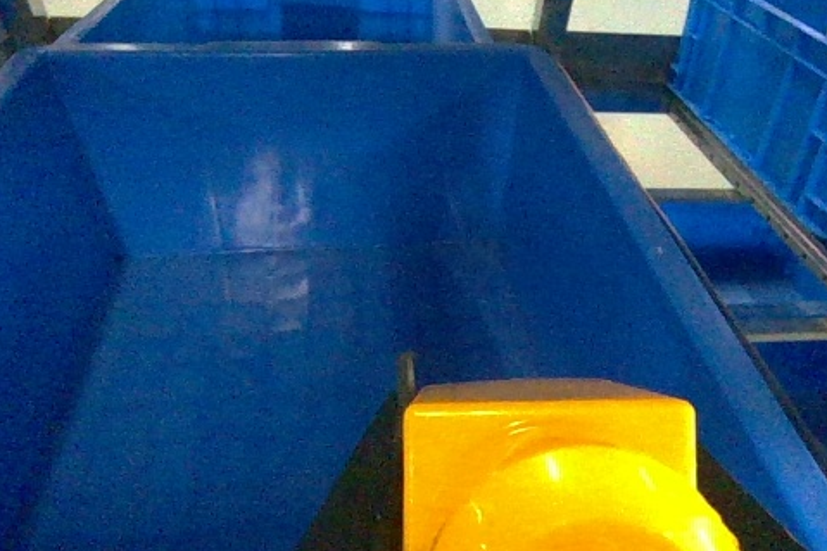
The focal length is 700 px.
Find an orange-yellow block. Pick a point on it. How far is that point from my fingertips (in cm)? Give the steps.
Where the fingertips would meet: at (513, 420), depth ≈ 10.0 cm
Orange-yellow block: at (563, 538), depth ≈ 5.9 cm
Ahead = object depth - fingertip depth = 5.9 - 10.0 = -4.1 cm
Right of the fingertips ≈ 0.1 cm
Down from the fingertips ≈ 0.1 cm
Total distance = √(ahead² + right² + down²) = √((-4.1)² + 0.1² + 0.1²) = 4.1 cm
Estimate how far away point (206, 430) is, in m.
0.440
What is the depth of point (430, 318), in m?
0.527
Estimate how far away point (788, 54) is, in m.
0.703
